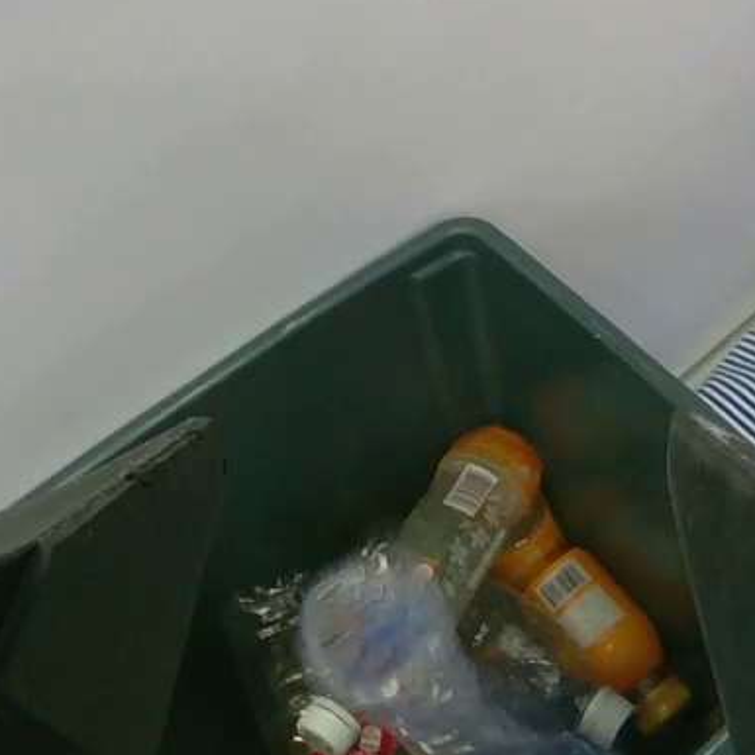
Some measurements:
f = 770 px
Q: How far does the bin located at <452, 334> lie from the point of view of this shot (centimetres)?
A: 45.2
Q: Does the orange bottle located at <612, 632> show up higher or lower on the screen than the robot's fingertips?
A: lower
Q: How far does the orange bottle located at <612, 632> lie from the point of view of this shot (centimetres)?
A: 47.5
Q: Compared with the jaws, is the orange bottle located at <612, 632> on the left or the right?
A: right
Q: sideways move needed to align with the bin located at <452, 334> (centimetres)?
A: 0.5 to the right
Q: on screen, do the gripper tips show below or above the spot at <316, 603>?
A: above
